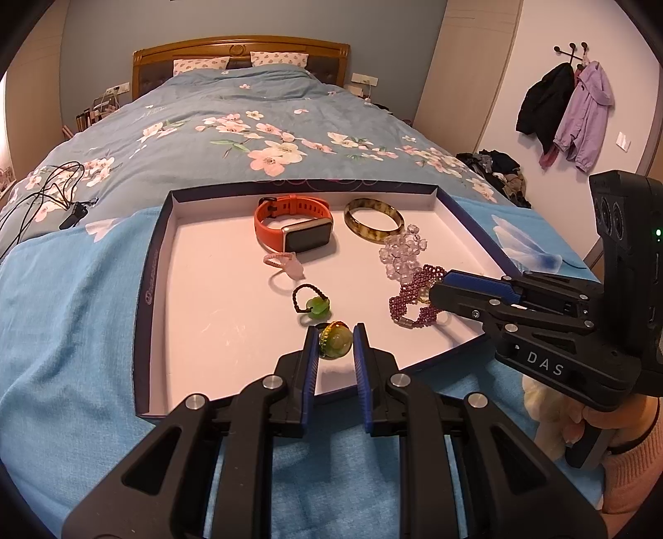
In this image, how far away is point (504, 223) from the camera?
33.3 cm

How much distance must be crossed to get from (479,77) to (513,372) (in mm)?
2243

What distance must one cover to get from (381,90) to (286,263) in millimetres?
2472

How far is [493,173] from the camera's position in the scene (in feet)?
4.273

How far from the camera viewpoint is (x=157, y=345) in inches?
4.59

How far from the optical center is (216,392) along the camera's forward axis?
11.6 cm

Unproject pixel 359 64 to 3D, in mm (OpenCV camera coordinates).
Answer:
(216, -1781, 1713)

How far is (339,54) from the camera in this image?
1555 millimetres

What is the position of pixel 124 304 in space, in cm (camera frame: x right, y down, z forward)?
(-14.8, 2.6, 13.3)

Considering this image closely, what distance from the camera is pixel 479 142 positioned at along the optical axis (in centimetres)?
159.2

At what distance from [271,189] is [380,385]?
0.640ft

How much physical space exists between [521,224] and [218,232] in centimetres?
45.7

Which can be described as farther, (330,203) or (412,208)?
(412,208)

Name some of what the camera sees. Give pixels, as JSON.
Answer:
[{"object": "green-stone ring", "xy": [335, 341]}]

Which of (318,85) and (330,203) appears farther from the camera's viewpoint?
(318,85)

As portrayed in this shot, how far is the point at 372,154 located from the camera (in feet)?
2.163

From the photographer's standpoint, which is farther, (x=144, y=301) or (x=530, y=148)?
(x=530, y=148)

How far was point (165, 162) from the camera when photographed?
1.178 feet
